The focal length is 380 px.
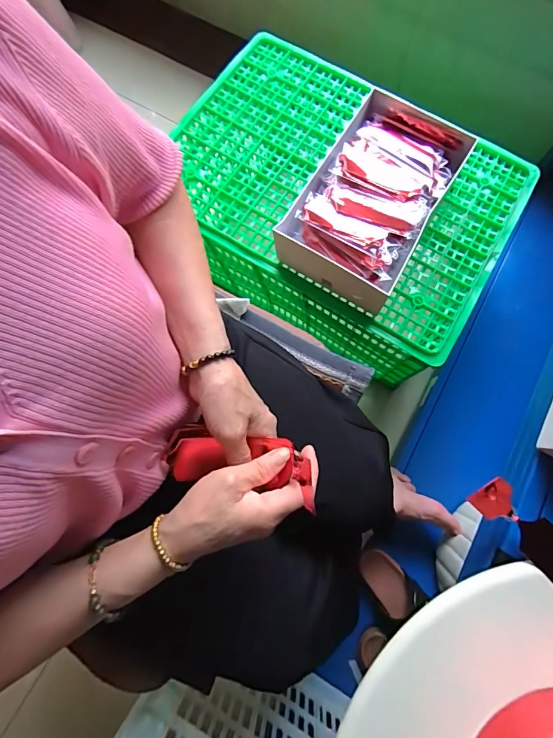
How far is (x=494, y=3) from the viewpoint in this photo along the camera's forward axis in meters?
0.676

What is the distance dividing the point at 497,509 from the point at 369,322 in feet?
1.171

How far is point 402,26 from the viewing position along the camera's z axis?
0.881 metres

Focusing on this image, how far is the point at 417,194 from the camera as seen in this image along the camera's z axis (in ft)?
1.752

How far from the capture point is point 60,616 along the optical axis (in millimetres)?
321

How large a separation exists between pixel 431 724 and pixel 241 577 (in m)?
0.223

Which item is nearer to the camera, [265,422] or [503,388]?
[265,422]

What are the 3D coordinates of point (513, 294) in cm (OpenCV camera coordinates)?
(61.3, -20.0, 87.0)

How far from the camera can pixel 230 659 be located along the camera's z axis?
0.487 metres

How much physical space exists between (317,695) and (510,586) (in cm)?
64.4

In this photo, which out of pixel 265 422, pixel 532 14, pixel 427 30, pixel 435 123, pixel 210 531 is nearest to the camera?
pixel 210 531

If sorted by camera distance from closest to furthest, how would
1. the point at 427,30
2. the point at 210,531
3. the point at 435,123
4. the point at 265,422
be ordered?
the point at 210,531, the point at 265,422, the point at 435,123, the point at 427,30

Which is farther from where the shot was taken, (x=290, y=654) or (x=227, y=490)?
(x=290, y=654)

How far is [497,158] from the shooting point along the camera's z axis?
2.057ft

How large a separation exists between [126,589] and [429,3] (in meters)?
1.247

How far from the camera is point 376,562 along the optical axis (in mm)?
811

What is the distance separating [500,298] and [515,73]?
61.1 cm

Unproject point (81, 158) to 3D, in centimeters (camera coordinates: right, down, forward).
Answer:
(-10.6, -12.3, 21.7)

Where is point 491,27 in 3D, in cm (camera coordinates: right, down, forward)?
(52.9, -83.7, 74.3)

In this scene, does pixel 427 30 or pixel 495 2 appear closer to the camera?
pixel 495 2

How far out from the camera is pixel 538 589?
320 millimetres

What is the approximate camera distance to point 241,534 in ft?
1.057

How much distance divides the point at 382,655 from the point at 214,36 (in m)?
1.742
